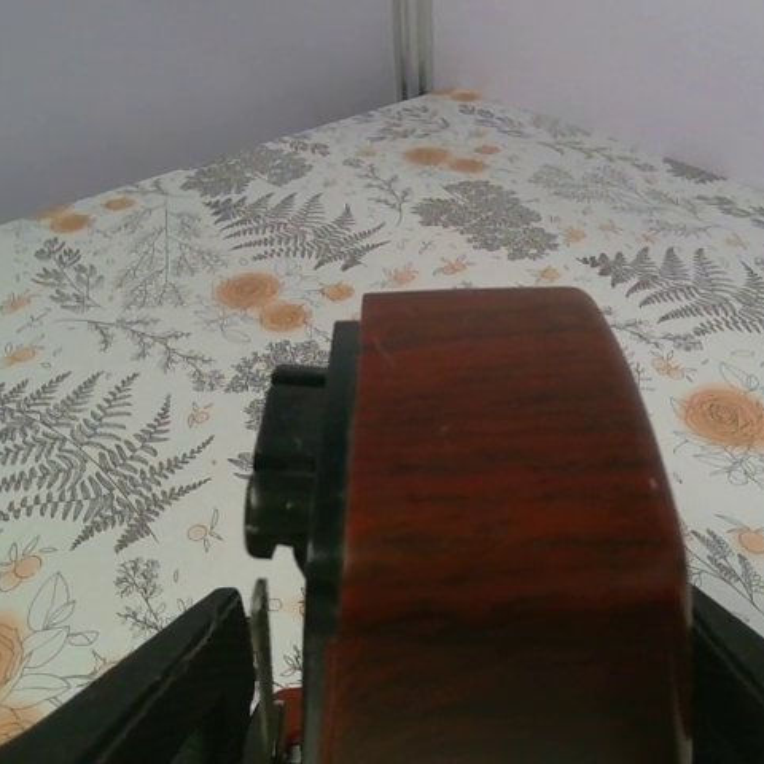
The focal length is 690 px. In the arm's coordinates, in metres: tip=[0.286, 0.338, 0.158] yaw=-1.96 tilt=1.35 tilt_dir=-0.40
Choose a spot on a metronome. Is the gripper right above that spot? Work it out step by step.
Metronome: at (500, 526)
Where the gripper would land: (460, 631)
Offset right in the picture ≈ 0.004 m
Offset up in the picture ≈ -0.008 m (measured in the arm's xy plane; from this camera angle, the point appears above the landing spot)
Picture right, in the arm's axes = (cos(yaw), sin(yaw)) = (cos(-1.96), sin(-1.96)) = (-0.379, -0.925)
Picture up, in the arm's axes = (-sin(yaw), cos(yaw)) = (0.925, -0.379)
Move = offset right × picture right + offset up × picture up = 0.004 × (-0.379, -0.925) + (-0.008) × (0.925, -0.379) = (-0.009, -0.001) m
Goal = tip + move = (0.286, 0.338) + (-0.009, -0.001) = (0.277, 0.337) m
Length of the move = √((-0.009)² + (-0.001)²) = 0.009 m
Lined up (within 0.02 m)? 0.009 < 0.02, so yes
